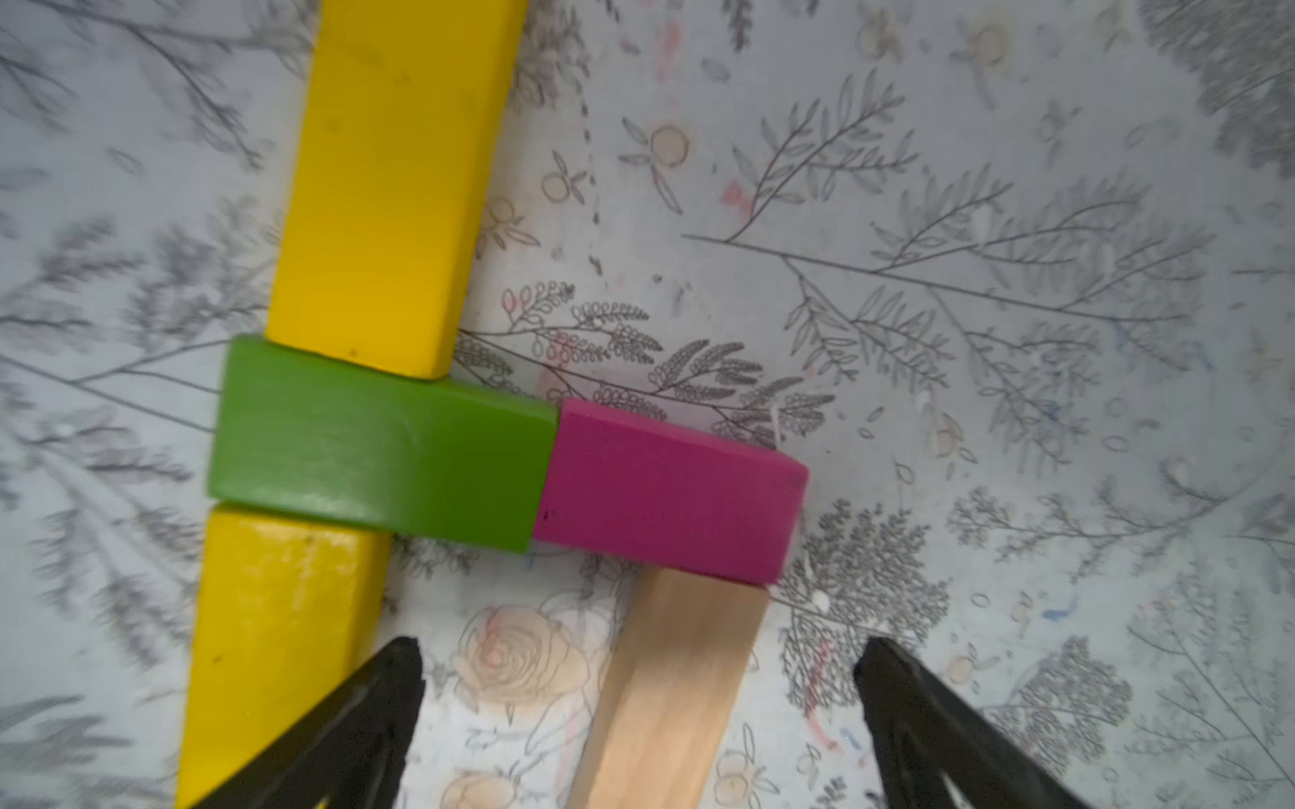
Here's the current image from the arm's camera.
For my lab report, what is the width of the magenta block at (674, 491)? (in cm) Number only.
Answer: 3.0
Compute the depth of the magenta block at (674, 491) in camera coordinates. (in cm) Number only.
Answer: 10.3
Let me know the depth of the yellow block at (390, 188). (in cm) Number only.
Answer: 8.2
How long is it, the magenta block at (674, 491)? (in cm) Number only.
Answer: 6.0
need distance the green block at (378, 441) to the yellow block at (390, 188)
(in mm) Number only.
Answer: 44
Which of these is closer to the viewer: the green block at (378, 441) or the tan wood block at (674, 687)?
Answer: green block
